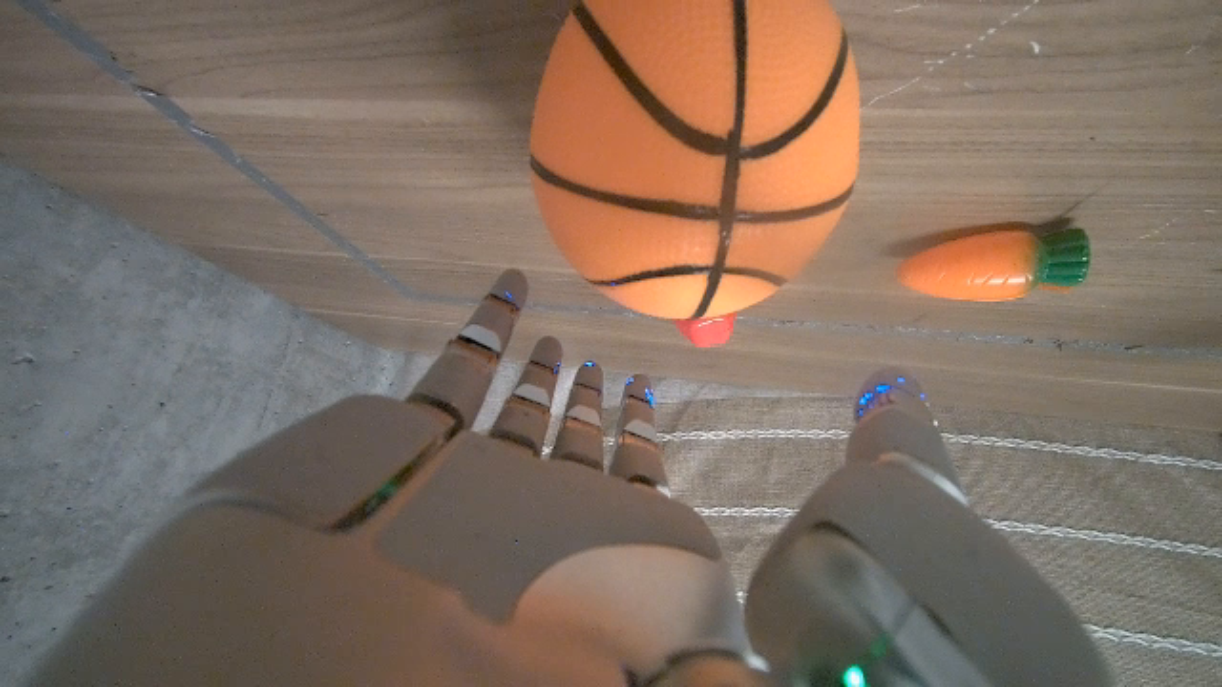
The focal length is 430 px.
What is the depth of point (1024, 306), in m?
0.35
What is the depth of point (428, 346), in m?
0.71
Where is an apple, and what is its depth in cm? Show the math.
Position in the image: (711, 333)
Opposite edges: (682, 335), (731, 329)
Span in the image = √((731 − 682)² + (335 − 329)²) = 49 px
Actual span ≈ 3.9 cm
Distance = focal length × actual span ÷ span in the image = 430 × 3.9 ÷ 49 = 34.2 cm
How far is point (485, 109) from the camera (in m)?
0.23
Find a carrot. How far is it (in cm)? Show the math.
Position in the image: (993, 266)
Opposite edges: (988, 234), (1002, 297)
Span in the image = √((1002 − 988)² + (297 − 234)²) = 65 px
Actual span ≈ 3.9 cm
Distance = focal length × actual span ÷ span in the image = 430 × 3.9 ÷ 65 = 25.8 cm
